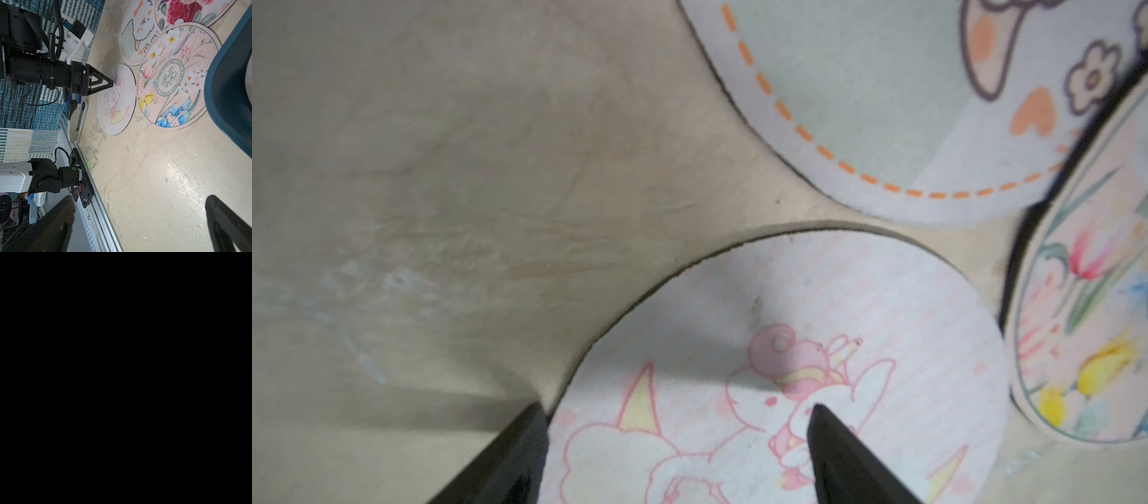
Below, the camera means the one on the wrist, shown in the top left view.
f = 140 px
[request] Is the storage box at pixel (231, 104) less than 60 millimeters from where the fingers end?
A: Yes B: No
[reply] B
